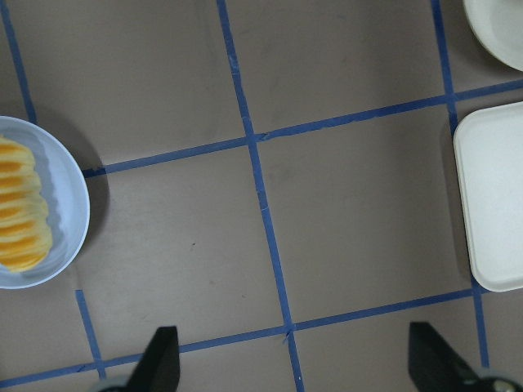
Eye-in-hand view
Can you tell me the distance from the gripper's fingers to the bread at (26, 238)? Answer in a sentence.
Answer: The distance from the fingertips to the bread is 38.4 cm.
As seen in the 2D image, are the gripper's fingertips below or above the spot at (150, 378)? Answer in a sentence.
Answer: In the 2D image, the gripper's fingertips are above the spot at (150, 378).
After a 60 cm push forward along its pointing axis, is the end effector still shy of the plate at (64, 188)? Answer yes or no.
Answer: No
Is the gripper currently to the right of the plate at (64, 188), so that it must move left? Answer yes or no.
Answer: Yes
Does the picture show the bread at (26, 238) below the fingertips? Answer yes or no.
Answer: No.
